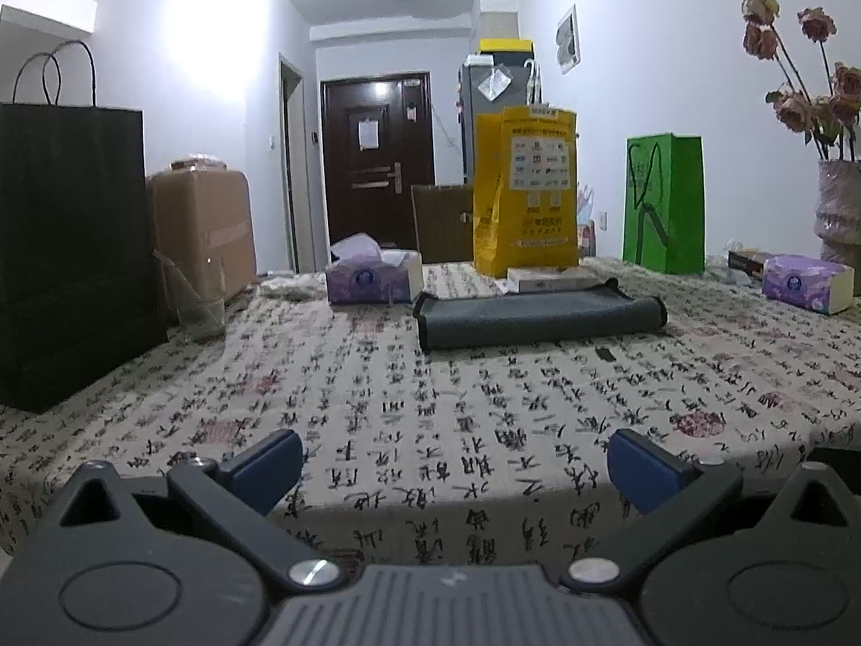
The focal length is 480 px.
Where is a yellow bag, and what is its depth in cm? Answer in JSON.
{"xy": [524, 153], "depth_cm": 78.6}
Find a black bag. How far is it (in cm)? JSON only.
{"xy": [58, 266], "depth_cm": 38.2}
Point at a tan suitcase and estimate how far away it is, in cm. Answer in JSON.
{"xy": [200, 213], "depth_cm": 62.1}
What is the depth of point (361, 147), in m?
4.76
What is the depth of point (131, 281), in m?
0.50
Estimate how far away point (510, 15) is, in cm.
353.0
